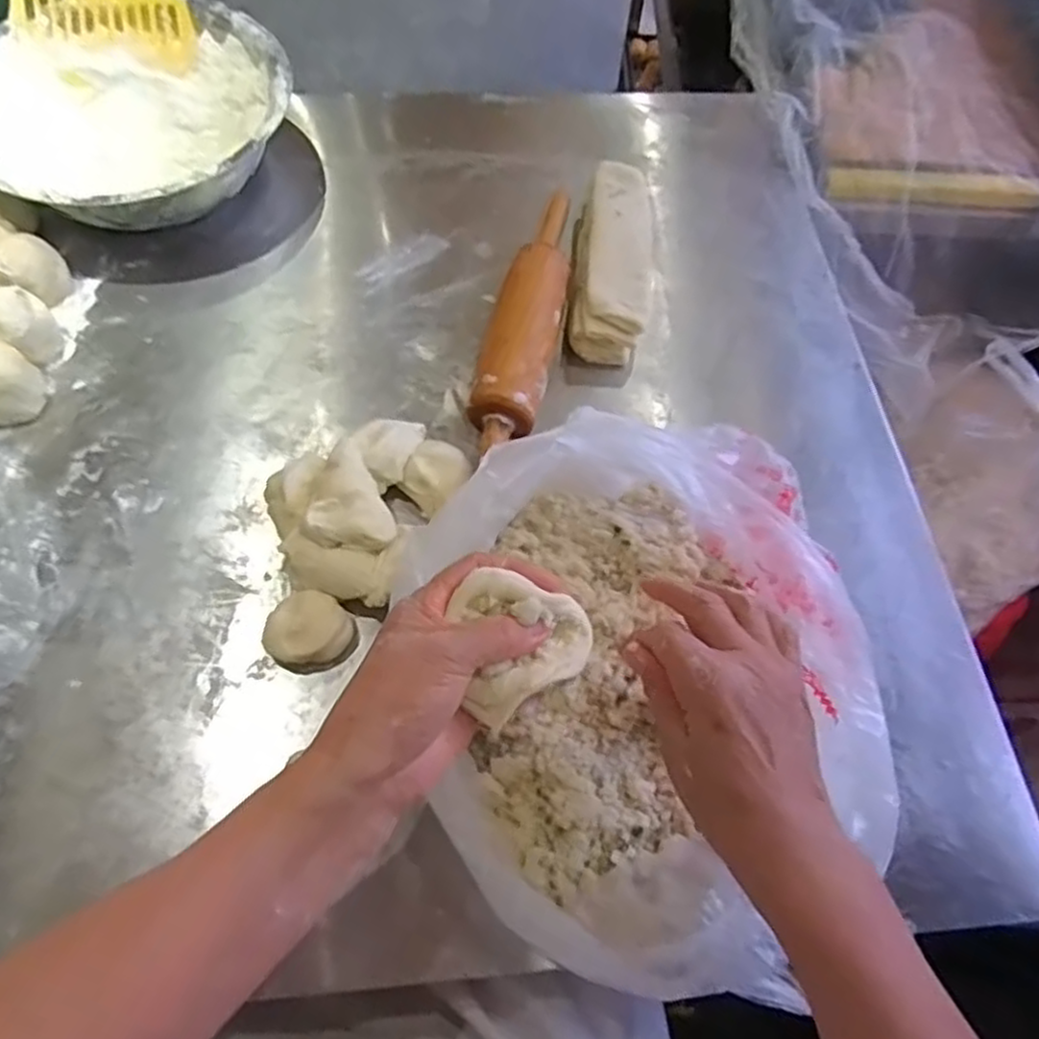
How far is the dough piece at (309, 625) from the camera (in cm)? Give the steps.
Edge pixels: (262, 631), (357, 631)
Actual size ~ 6.2 cm
Apparent size = 357 - 262 = 95 px
Focal length ~ 730 px
Distance from the camera = focal length * actual size / apparent size = 730 * 6.2 / 95 = 47.6 cm
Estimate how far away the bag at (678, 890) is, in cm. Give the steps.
Edge pixels: (646, 425), (646, 999)
Actual size ~ 34.0 cm
Apparent size = 999 - 425 = 574 px
Distance from the camera = focal length * actual size / apparent size = 730 * 34.0 / 574 = 43.2 cm
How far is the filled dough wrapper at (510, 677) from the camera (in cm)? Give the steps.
Edge pixels: (497, 567), (497, 734)
Actual size ~ 8.5 cm
Apparent size = 734 - 567 = 167 px
Distance from the camera = focal length * actual size / apparent size = 730 * 8.5 / 167 = 37.2 cm
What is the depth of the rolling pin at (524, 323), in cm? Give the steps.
Edge pixels: (566, 195), (481, 454)
Actual size ~ 22.4 cm
Apparent size = sqrt((566 - 481)**2 + (454 - 195)**2) = 273 px
Distance from the camera = focal length * actual size / apparent size = 730 * 22.4 / 273 = 59.9 cm
